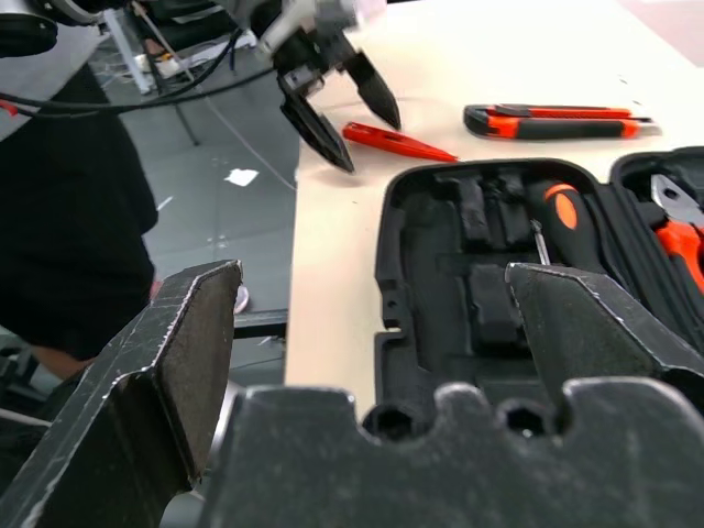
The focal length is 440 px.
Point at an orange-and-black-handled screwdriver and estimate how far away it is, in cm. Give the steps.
Location: (556, 202)
Edge pixels: (548, 238), (591, 218)
Span in the image = √((591 − 548)² + (238 − 218)²) = 47 px
True span ≈ 2.8 cm
Depth = focal length × true span / span in the image = 440 × 2.8 / 47 = 26.2 cm
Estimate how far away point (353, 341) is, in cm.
25.7
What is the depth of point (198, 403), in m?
0.07
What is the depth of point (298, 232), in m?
0.33
